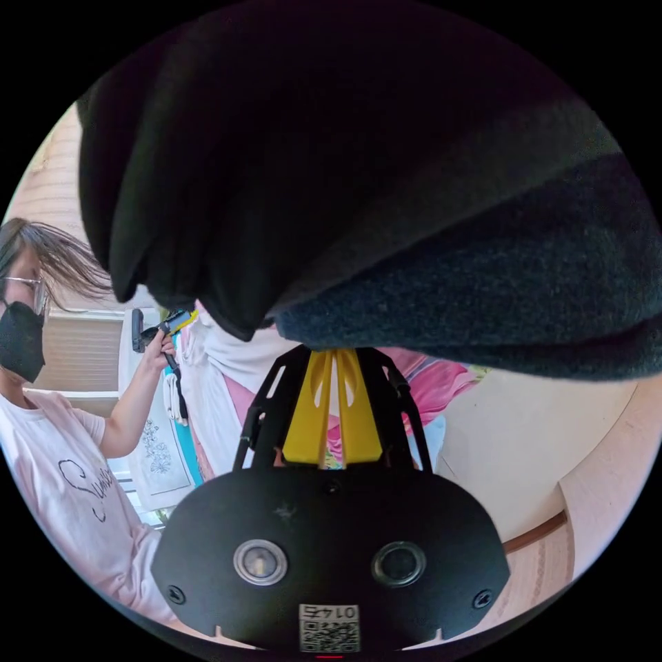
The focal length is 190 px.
Input: The spot at pixel x=358, y=415 and the spot at pixel x=454, y=428: how much farther off is the second one?
1. 58 centimeters
2. 32 centimeters
Output: 1
Input: The spot at pixel x=369, y=445 and the spot at pixel x=210, y=374: how much farther off is the second one?
1. 14 centimeters
2. 43 centimeters
3. 24 centimeters
Output: 2
Input: The spot at pixel x=438, y=435 and the spot at pixel x=182, y=464: how much farther off is the second one?
1. 35 centimeters
2. 74 centimeters
Output: 1
